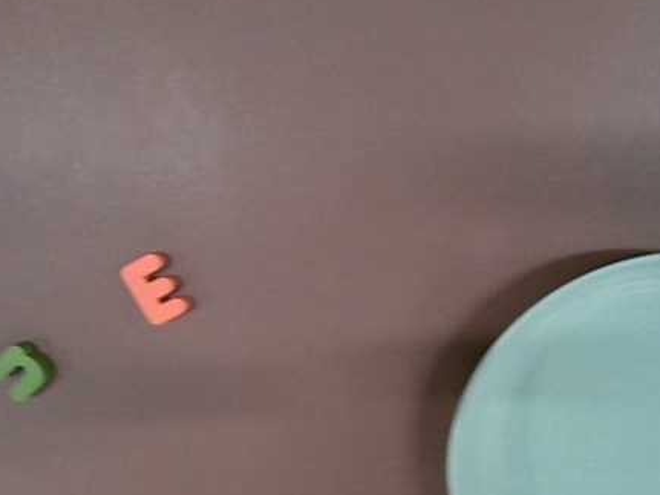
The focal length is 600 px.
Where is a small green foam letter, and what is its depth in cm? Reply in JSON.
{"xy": [22, 356], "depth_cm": 29.0}
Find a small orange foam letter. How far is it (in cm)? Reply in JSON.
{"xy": [152, 290], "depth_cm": 28.0}
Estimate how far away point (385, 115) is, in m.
0.266
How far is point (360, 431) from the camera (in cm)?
30.8
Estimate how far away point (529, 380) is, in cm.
29.1
